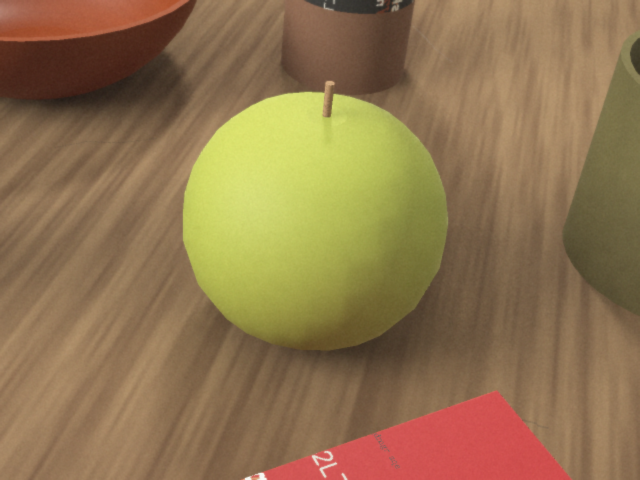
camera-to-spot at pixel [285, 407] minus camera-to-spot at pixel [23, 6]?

-17.5 centimeters

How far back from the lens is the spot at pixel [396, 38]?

40.9 centimeters

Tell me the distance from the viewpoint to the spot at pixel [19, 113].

37.8 centimeters

